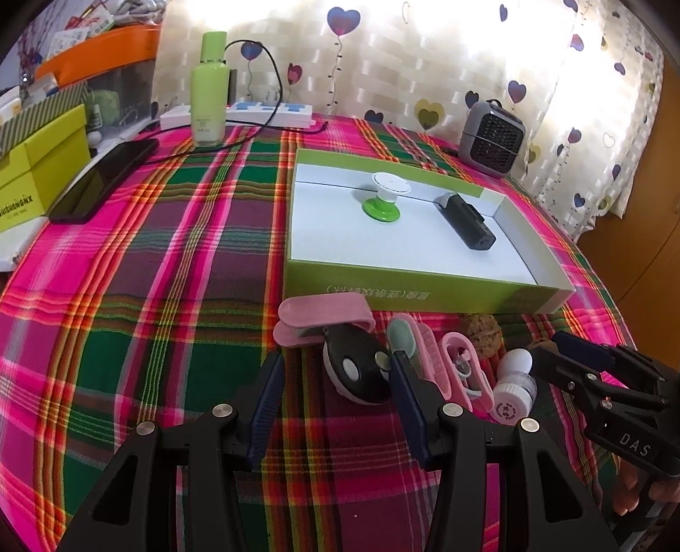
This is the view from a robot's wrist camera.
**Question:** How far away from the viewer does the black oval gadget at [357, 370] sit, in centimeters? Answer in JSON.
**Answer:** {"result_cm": 10.2}

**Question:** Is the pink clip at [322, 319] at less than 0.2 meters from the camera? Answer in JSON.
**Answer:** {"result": true}

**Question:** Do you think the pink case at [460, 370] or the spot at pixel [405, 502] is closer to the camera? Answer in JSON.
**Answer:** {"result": "spot at pixel [405, 502]"}

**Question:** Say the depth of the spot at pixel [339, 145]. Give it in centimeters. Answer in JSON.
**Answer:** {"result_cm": 33.9}

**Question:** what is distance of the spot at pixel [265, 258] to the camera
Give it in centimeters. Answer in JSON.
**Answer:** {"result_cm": 16.9}

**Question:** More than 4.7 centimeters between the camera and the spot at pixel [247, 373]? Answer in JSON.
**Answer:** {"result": true}

